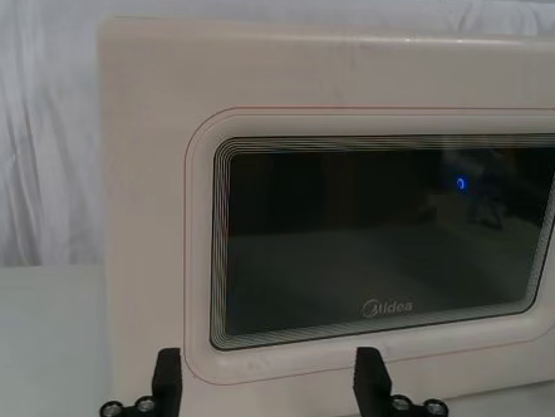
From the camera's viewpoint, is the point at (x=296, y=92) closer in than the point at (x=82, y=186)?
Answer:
yes
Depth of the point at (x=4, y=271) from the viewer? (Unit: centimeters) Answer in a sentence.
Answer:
From the lens, the point at (x=4, y=271) is about 51.3 cm away.
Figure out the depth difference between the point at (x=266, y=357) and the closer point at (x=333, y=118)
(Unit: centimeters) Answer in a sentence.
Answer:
The depth of the point at (x=266, y=357) exceeds that of the point at (x=333, y=118) by 4.4 cm.
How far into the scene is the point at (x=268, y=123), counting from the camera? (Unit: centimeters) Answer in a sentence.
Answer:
Looking through the camera, the point at (x=268, y=123) is about 24.1 cm away.
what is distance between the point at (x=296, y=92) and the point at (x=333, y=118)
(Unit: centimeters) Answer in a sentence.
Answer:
The actual distance between the point at (x=296, y=92) and the point at (x=333, y=118) is close to 2.5 cm.
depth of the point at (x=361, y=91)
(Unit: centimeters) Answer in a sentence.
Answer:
The depth of the point at (x=361, y=91) is 25.0 cm.
